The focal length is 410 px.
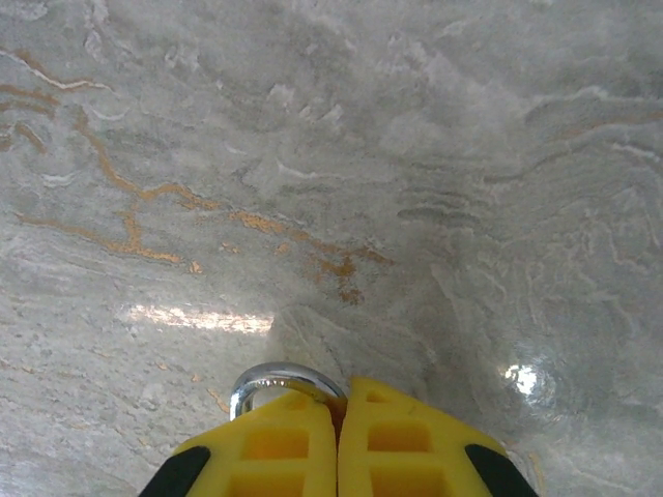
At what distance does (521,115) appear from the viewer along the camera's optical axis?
0.262ft

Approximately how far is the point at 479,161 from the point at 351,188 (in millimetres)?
27

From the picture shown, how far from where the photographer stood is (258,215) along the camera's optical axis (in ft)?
0.30

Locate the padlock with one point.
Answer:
(282, 369)

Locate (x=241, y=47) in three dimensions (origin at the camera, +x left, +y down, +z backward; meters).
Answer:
(0.019, -0.042, -0.083)

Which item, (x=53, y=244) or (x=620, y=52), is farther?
(x=53, y=244)

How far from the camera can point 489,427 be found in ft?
0.33

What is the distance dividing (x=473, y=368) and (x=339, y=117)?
2.56 inches

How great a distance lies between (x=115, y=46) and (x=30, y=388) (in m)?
0.10

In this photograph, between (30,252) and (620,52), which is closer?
(620,52)

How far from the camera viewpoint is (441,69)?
80mm

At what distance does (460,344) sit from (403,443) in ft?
0.10

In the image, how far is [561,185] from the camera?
8.2 cm

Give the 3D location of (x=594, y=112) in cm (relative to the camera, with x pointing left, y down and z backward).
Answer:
(-5.1, -2.7, -7.8)

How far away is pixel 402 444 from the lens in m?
0.07

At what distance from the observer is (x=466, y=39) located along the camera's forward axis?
0.255ft

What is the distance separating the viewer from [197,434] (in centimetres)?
11.0
